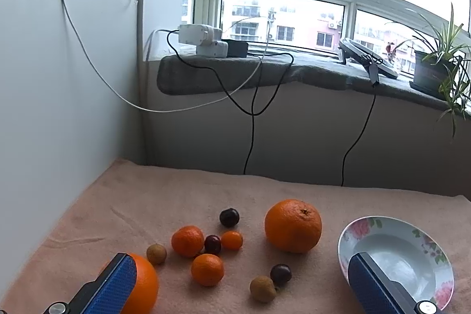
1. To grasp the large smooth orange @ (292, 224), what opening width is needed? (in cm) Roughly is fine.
7 centimeters.
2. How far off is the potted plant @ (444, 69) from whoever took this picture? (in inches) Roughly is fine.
17 inches.
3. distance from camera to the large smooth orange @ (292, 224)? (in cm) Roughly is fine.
29 centimeters.
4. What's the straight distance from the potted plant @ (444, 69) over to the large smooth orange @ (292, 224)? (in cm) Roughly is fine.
57 centimeters.
